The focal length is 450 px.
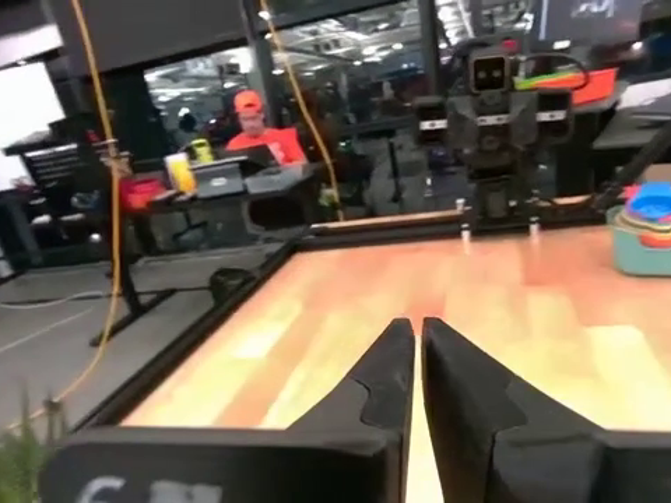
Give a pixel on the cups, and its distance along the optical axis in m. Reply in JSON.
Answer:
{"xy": [657, 210], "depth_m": 0.472}

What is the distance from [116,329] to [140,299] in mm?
488

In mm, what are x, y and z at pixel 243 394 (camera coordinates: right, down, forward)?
(-87, 138, 442)

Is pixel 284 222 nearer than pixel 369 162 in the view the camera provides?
Yes

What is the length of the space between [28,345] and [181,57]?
2347 millimetres

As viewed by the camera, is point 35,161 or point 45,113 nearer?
point 35,161

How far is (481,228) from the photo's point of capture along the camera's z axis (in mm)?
729

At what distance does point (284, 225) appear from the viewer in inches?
115.77

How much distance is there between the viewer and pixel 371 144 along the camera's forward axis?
11.870 ft

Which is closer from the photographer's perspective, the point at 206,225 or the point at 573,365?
the point at 573,365

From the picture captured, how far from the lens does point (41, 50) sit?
137.22 inches

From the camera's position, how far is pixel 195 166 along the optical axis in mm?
2241

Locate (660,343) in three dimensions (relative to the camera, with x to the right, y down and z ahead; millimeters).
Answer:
(288, 81, 376)

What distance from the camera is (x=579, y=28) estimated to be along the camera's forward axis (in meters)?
1.009

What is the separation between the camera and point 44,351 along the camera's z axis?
2889 mm

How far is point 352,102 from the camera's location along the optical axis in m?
3.552

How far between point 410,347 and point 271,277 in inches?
26.38

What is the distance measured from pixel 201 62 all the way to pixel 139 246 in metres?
1.756
